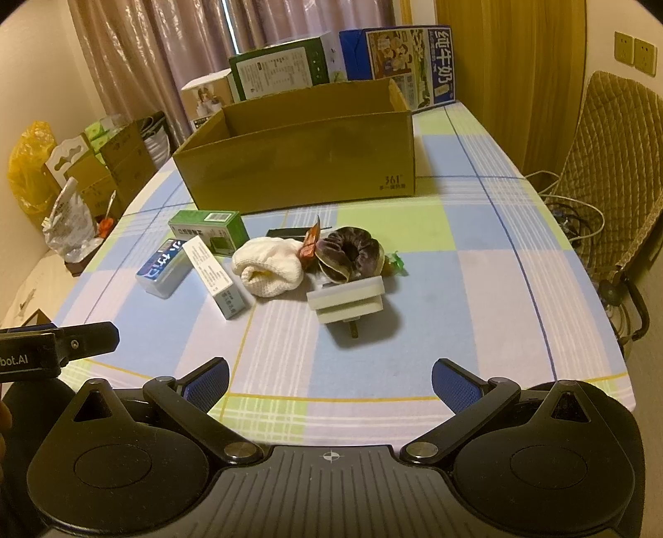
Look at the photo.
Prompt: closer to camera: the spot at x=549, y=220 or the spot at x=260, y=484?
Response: the spot at x=260, y=484

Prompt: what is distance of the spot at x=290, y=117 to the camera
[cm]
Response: 52.8 cm

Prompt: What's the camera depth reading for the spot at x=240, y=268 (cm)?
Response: 31.8 cm

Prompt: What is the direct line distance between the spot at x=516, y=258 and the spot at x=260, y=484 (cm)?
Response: 35.7 cm

